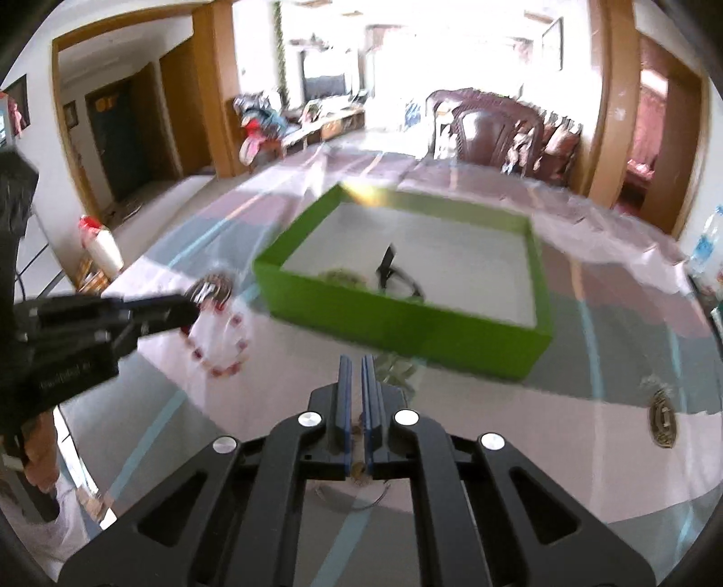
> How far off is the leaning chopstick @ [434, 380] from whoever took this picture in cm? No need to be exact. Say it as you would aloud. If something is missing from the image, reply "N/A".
N/A
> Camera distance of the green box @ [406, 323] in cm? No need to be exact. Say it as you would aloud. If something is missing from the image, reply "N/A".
twenty-two centimetres
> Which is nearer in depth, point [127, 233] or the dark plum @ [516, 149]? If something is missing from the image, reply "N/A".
N/A
